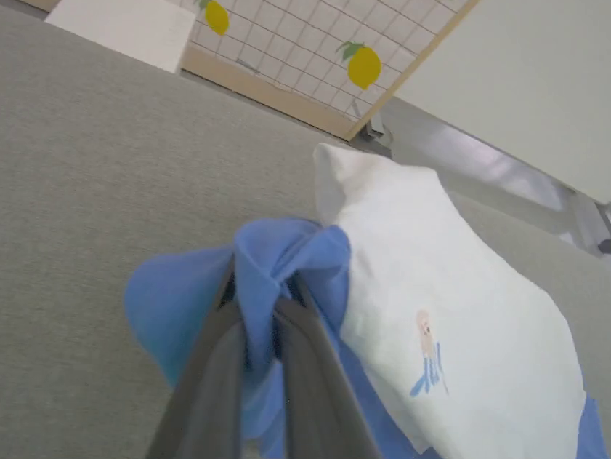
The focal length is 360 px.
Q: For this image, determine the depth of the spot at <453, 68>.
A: 102cm
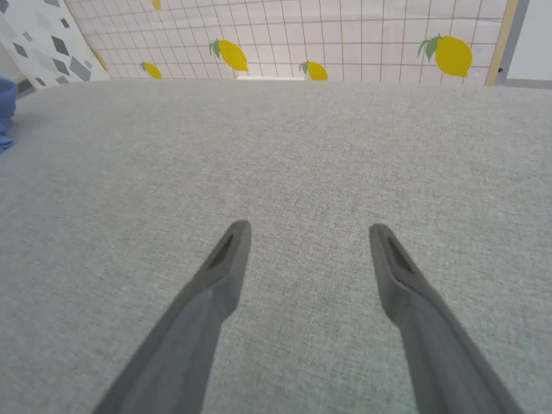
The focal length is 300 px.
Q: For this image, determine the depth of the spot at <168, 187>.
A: 21cm
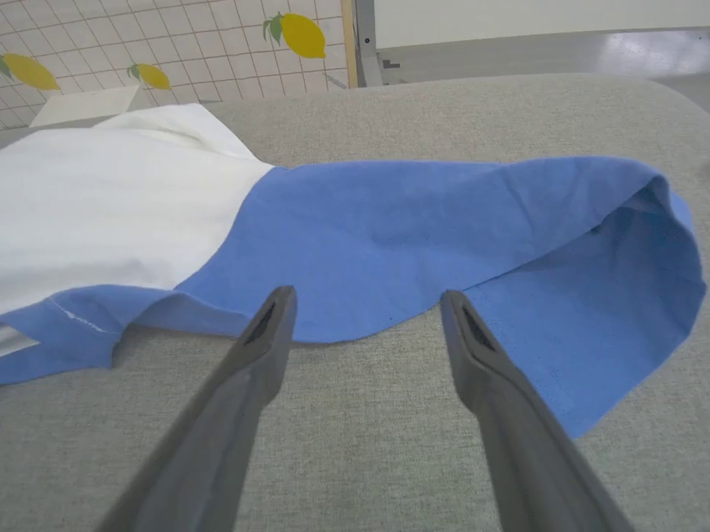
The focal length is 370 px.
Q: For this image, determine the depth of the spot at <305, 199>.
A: 22cm
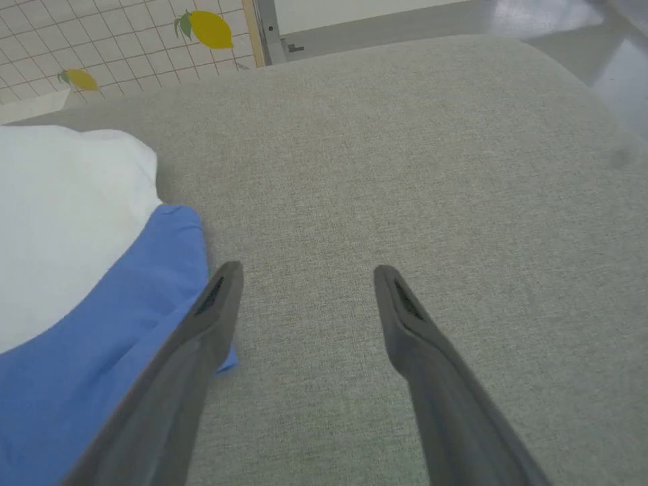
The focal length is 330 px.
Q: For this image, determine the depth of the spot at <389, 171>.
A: 25cm
